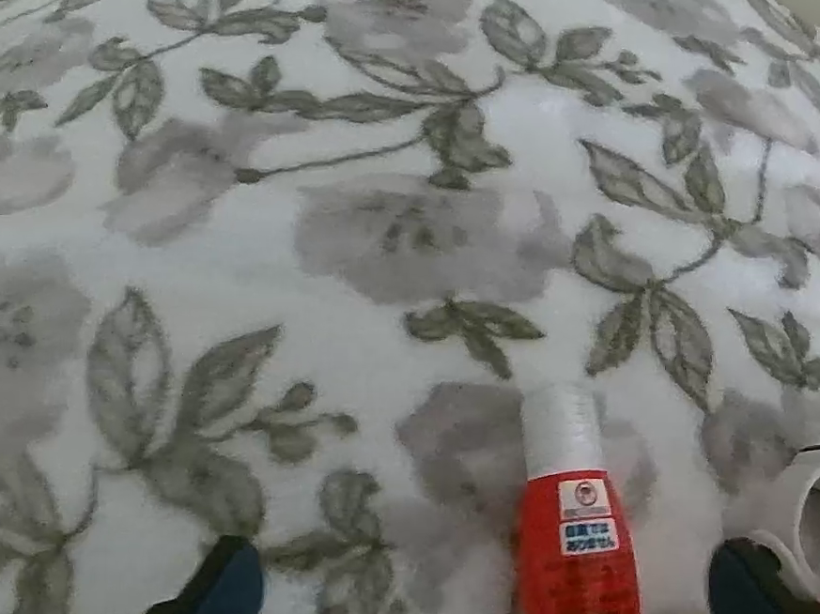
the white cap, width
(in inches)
0.7 inches.

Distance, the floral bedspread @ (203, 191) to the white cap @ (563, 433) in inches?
4.9 inches.

